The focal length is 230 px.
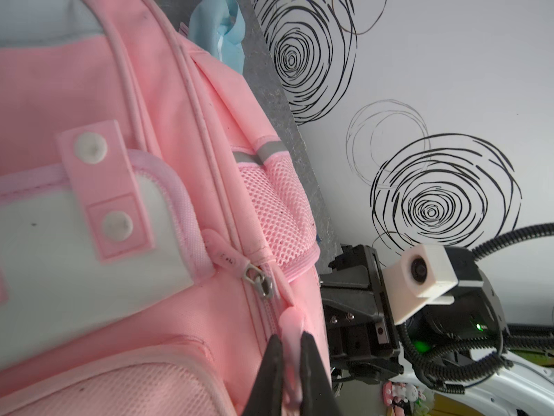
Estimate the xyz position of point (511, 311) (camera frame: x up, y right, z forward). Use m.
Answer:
(-0.242, 0.588, 0.539)

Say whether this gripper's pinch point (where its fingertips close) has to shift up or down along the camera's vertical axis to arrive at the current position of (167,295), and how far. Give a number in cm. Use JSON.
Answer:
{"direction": "up", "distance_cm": 1.8}

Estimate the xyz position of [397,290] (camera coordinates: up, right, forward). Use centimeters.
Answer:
(-7.2, 11.3, 20.9)

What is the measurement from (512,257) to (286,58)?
0.708 m

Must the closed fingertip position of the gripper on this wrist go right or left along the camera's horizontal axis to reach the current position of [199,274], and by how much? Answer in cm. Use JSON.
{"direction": "left", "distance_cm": 3.9}

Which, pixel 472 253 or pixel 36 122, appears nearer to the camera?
pixel 36 122

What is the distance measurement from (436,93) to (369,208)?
28.8 centimetres

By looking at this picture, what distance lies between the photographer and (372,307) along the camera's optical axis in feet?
0.673

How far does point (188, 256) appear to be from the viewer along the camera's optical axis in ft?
0.336

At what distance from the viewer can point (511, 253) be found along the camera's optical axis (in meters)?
0.499

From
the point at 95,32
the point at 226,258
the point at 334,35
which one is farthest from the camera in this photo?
the point at 334,35

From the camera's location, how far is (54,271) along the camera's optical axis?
8.9 cm

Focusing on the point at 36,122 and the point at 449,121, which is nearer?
the point at 36,122

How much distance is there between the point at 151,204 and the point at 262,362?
7.1cm

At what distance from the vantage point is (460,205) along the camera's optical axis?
1.699 ft

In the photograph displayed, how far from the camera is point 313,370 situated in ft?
0.231

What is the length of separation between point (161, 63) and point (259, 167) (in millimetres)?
78

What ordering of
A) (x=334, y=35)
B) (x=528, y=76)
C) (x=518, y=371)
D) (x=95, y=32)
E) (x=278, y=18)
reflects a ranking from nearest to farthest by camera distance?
(x=95, y=32) → (x=518, y=371) → (x=528, y=76) → (x=334, y=35) → (x=278, y=18)

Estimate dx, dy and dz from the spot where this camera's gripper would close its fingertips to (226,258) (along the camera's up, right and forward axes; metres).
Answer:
(0.031, -0.028, 0.012)

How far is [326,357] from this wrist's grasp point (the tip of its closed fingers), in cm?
5.7

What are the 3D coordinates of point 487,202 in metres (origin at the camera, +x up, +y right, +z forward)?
(0.011, 0.472, 0.489)

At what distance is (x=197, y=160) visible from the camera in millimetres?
124

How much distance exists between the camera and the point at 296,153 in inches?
22.01

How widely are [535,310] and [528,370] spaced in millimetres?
393

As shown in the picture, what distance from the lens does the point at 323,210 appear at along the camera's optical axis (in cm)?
61.4

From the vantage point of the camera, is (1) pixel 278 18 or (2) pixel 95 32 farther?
(1) pixel 278 18

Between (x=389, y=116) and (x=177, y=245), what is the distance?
0.567 meters
